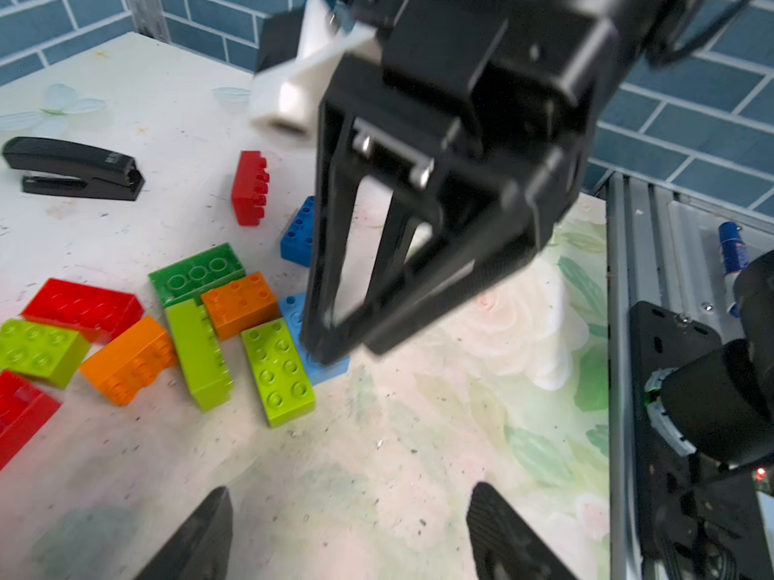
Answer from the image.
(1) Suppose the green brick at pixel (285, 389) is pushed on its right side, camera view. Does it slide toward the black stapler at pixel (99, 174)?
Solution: Yes
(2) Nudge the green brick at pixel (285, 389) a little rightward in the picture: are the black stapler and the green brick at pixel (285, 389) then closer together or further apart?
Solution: Further apart
